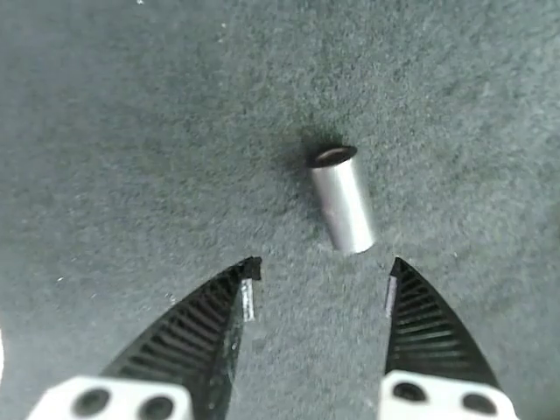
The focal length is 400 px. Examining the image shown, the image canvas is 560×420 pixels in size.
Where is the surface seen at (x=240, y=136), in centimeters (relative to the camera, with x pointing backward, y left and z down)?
(-16.5, 1.5, -2.8)

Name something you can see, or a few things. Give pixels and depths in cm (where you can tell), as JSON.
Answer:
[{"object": "stubby silver metal sleeve", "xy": [343, 200]}, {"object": "black felt tabletop", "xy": [132, 130], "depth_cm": 16.3}]

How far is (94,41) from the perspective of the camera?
0.148 m

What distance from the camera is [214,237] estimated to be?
0.607 feet

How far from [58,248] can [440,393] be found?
17.0 cm

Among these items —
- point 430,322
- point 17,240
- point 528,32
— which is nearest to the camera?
point 430,322

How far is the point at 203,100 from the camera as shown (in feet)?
0.519

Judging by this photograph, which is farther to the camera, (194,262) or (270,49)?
(194,262)

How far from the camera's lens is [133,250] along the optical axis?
0.604ft

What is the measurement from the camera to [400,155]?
0.560 feet

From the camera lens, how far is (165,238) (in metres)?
0.183

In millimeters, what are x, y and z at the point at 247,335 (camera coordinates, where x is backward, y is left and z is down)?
(-210, 16, 69)

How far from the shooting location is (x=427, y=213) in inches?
7.20

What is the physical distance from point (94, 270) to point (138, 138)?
0.070m

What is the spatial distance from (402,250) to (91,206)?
0.144m

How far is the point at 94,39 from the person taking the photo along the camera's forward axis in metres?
0.148
